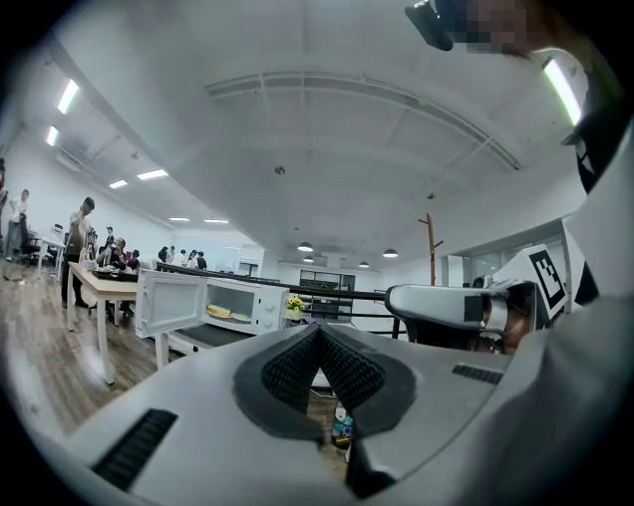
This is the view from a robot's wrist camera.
**Question:** Is the surface at column 254, row 188 located more distant from the camera compared to the white microwave at column 242, row 302? (yes/no)
**Answer:** yes

**Question:** Work out how far the surface at column 291, row 182 is from the camera's viewpoint. Use centimetres. Number only.
**Answer:** 345

**Question:** Distance of the surface at column 258, row 210 from the lens, in centimetres? Number only.
**Answer:** 389

**Question:** Estimate the distance between the camera and the surface at column 331, row 219. Use centimetres. Number only.
**Answer:** 471

**Question:** What's farther from the viewpoint: the surface at column 420, row 180 or the surface at column 412, row 144?
**Answer:** surface at column 420, row 180

**Question:** please estimate depth for the surface at column 419, row 193
Use centimetres. Number only.
**Answer:** 312

